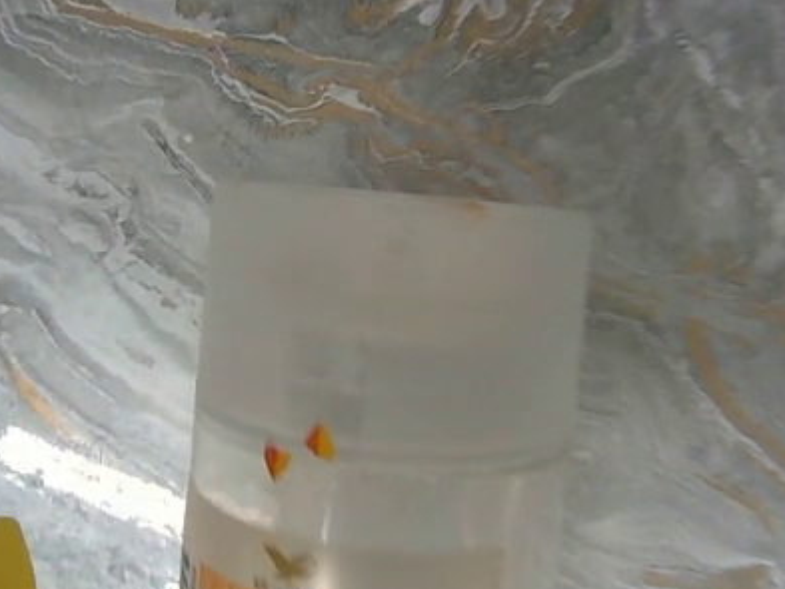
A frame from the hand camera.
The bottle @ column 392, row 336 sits 2.6cm from the gripper's fingertips.
